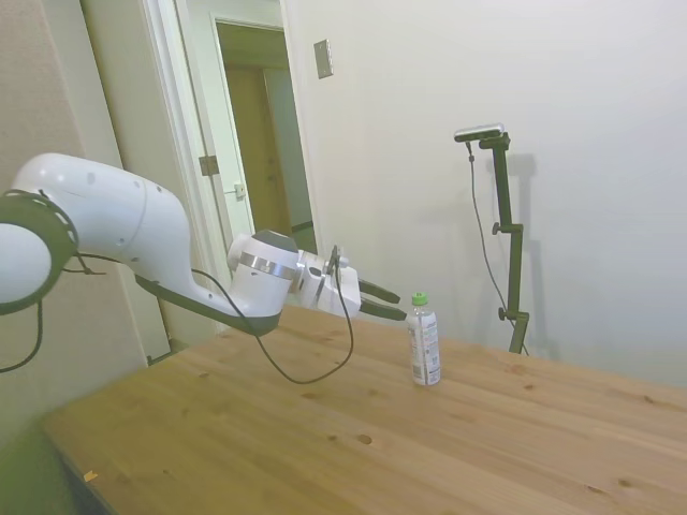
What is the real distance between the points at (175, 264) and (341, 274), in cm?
37.2
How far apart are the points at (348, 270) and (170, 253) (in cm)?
42.0
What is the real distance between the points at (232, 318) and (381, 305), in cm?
28.0
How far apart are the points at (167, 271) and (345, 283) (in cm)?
34.8
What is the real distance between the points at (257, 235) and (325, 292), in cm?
15.5
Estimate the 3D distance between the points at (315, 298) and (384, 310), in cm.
14.0
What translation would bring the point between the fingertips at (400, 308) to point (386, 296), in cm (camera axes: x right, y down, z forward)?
-2.5, -2.1, 3.1
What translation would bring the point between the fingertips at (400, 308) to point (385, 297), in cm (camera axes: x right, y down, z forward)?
-2.7, -1.9, 3.2
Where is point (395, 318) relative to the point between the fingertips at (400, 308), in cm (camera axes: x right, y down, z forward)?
-1.6, 1.3, -4.3
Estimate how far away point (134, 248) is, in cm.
52.4
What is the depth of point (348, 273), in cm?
88.7
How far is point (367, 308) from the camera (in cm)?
79.8
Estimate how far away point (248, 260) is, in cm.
70.7
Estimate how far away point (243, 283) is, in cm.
70.3
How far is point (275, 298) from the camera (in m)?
0.708
